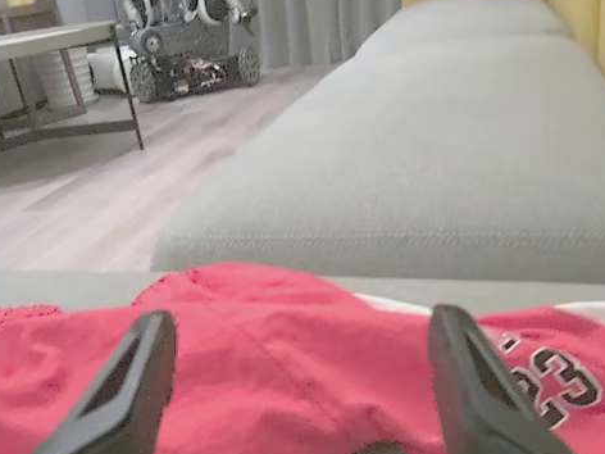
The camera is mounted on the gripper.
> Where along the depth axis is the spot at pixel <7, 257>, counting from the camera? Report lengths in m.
1.57 meters
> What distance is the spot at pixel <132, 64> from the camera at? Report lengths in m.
3.39 meters
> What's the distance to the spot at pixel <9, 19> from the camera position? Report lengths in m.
2.90 meters
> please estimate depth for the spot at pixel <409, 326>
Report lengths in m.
0.27 meters
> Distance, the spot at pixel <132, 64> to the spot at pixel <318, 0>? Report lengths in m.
1.13 meters
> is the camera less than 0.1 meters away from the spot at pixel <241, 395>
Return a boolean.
False
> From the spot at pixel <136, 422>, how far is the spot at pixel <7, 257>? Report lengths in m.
1.65 meters
